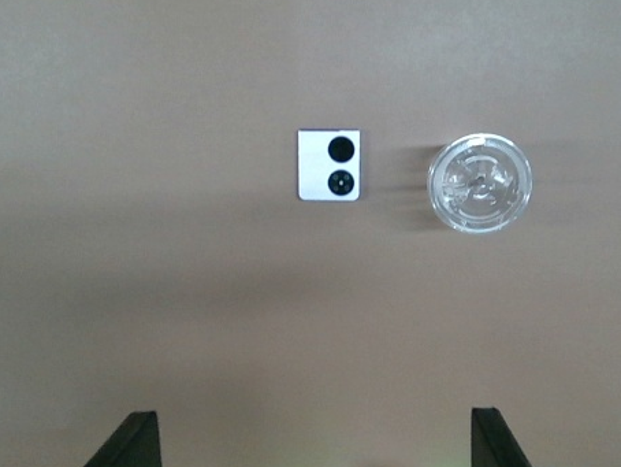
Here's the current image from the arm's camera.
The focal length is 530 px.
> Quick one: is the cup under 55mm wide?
no
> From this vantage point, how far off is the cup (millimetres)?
Roughly 518mm.
